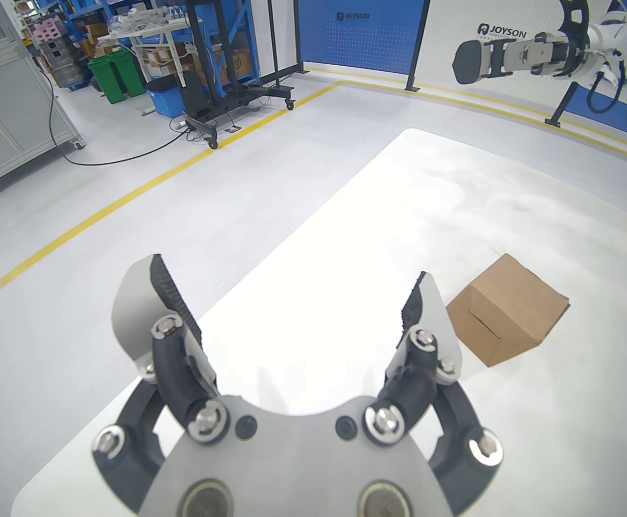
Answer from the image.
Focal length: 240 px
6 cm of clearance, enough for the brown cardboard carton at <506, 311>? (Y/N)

N

